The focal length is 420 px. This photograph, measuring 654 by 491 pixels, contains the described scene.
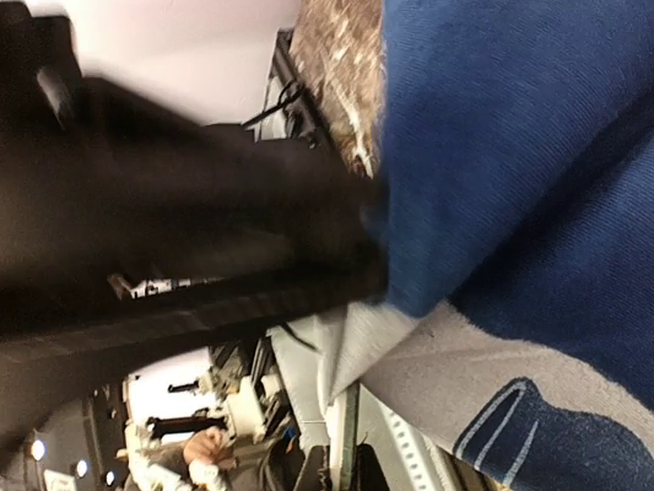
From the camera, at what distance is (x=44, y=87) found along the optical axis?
70 mm

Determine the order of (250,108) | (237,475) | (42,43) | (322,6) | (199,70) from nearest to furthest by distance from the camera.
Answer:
(42,43), (322,6), (199,70), (250,108), (237,475)

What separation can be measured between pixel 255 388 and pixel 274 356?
215 mm

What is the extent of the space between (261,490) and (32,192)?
43.33 inches

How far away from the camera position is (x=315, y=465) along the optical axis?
0.08m

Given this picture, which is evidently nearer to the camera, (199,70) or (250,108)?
(199,70)

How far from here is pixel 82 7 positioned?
1.239 ft

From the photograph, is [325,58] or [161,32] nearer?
[325,58]

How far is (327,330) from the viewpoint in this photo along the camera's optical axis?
9.5 centimetres

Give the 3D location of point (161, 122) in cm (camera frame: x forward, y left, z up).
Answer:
(7.2, 3.1, 2.3)

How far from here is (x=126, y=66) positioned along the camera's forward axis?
47.0 cm

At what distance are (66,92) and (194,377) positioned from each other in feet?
10.15

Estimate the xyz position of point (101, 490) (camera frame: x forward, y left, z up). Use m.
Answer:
(3.260, 2.250, -2.398)

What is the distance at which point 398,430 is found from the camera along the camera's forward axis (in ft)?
1.20

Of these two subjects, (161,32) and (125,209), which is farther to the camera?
(161,32)

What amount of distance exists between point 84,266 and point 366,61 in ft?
1.07

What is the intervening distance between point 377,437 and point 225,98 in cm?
49.2

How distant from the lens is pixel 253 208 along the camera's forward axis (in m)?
0.05

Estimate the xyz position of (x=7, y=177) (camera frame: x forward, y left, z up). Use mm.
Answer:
(40, 38, 8)

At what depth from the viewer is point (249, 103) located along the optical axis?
0.60 m

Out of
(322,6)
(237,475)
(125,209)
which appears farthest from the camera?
(237,475)

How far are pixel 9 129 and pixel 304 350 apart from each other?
0.57 m

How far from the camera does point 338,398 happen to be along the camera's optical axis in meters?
0.09
